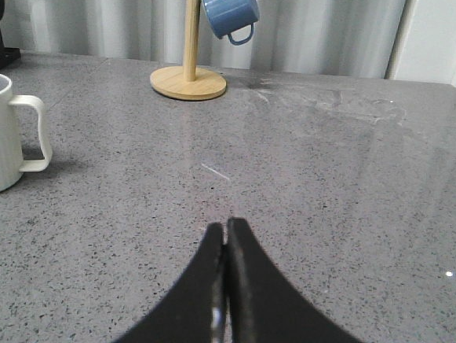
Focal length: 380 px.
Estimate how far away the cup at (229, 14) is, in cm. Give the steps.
True size: about 7.4 cm
Edges: (210, 22), (256, 4)
Apparent size = sqrt((256 - 210)^2 + (22 - 4)^2) = 49 px
Distance from the camera = focal length * true size / apparent size = 380 * 7.4 / 49 = 57.4 cm
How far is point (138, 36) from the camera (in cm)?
75.7
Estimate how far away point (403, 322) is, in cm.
26.4
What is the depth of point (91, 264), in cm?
28.9
